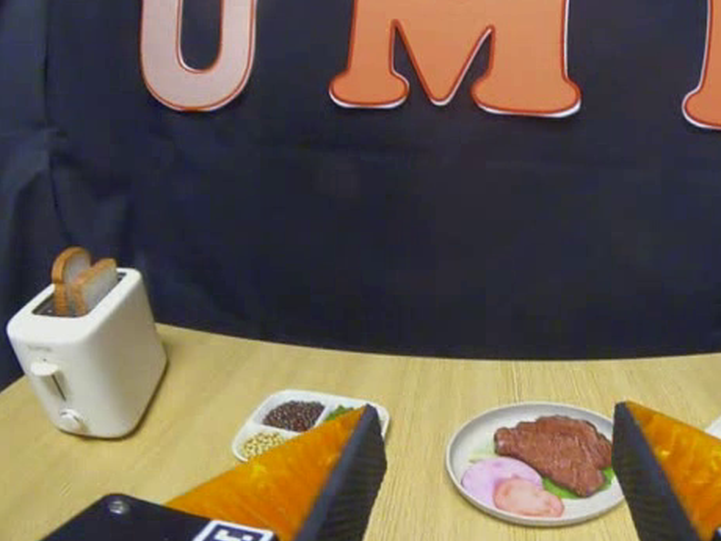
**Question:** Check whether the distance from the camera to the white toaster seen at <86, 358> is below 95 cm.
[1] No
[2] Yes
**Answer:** 2

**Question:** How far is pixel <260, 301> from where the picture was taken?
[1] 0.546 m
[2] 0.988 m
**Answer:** 2

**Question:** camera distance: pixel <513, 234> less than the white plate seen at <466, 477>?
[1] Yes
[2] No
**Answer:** 2

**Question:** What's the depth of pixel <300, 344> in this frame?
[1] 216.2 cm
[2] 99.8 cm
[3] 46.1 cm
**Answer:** 2

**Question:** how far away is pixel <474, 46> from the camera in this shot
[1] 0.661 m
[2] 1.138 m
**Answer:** 1

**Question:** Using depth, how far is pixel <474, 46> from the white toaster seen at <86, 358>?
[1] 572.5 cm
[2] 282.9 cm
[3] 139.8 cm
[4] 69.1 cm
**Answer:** 4

